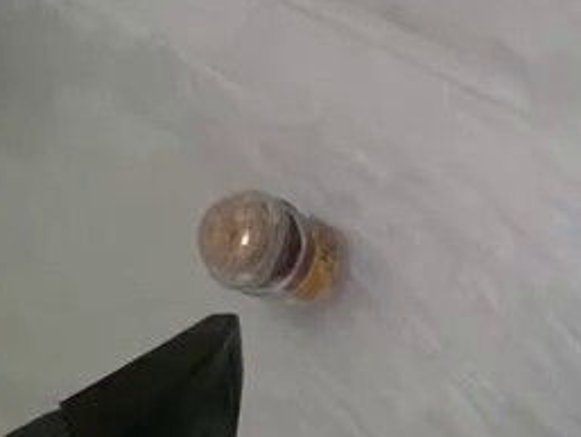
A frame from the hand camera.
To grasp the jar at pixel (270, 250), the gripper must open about 38 millimetres.
